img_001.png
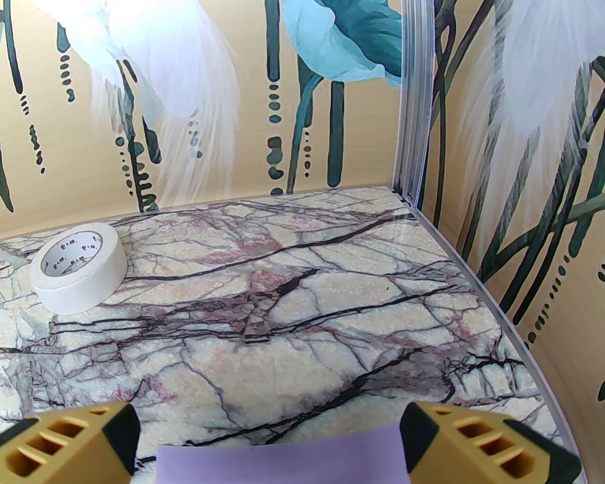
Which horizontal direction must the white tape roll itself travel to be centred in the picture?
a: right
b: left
a

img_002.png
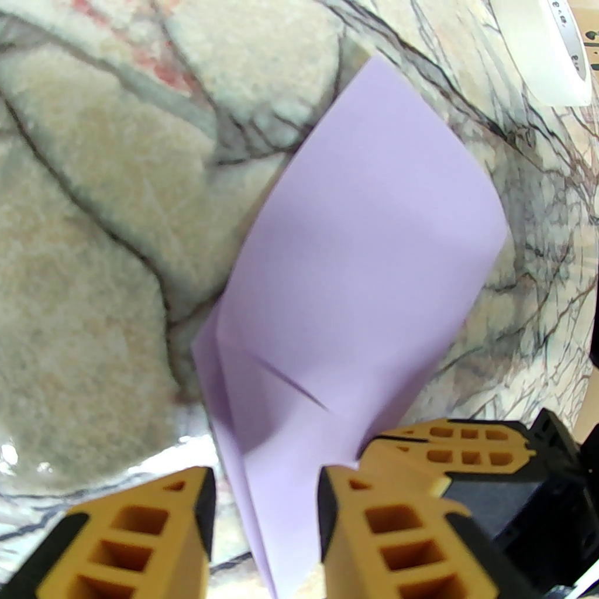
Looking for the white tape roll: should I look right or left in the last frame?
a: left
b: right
b

